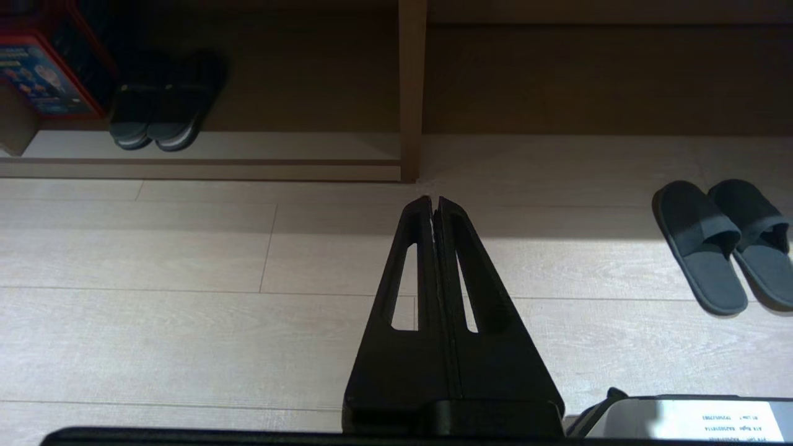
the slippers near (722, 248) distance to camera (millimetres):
752
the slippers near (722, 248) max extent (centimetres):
27
